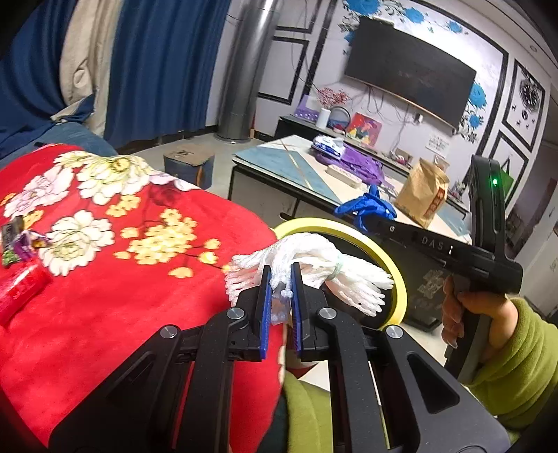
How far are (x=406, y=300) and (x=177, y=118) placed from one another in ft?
7.29

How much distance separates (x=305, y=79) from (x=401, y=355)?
246.7 cm

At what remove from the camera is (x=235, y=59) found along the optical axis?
173.7 cm

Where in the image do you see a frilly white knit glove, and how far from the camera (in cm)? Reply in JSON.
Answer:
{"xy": [314, 265], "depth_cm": 13.2}

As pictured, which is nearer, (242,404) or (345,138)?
(242,404)

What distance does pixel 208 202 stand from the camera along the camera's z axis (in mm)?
274

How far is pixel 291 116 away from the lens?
1939 mm

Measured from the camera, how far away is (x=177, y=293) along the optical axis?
0.16 metres

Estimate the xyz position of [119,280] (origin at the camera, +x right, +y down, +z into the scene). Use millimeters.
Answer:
(-148, 54, 153)

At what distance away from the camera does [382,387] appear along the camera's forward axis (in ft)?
0.17

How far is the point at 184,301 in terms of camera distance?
160mm

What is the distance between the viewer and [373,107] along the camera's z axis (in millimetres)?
1753

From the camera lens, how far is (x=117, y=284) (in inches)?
5.86

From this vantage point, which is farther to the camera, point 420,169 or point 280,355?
point 420,169

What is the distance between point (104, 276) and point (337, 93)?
219.3cm

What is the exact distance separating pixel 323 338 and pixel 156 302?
14.4cm

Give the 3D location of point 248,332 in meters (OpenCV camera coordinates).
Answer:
(-0.011, 0.041, 0.071)

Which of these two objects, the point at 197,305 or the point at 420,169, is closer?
the point at 197,305
